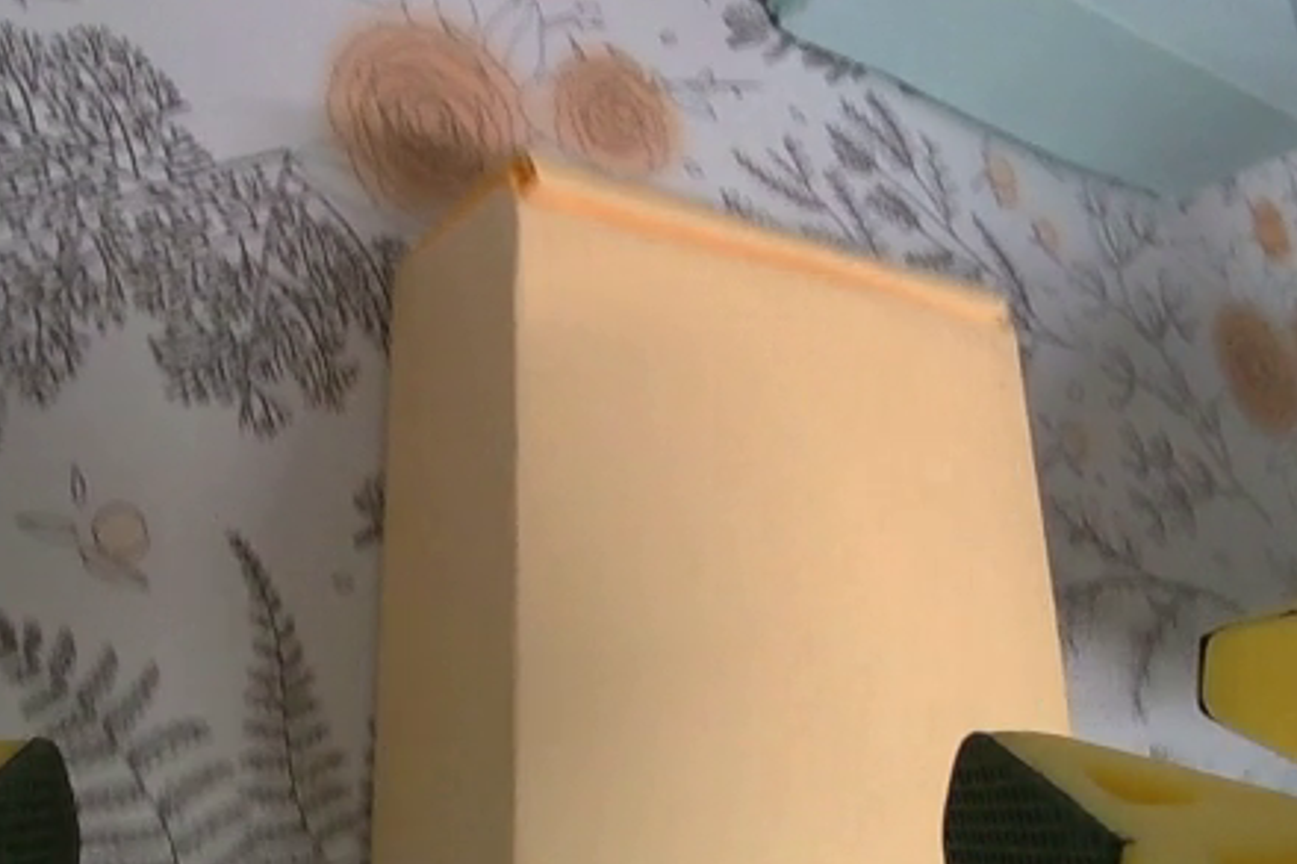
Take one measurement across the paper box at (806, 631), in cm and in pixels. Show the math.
Physical size ≈ 10.9 cm
Edges: (382, 618), (1057, 639)
Size in pixels = √((1057 − 382)² + (639 − 618)²) = 675 px
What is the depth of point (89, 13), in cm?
17.9
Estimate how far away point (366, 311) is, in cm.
18.9
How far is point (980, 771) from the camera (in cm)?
8.7
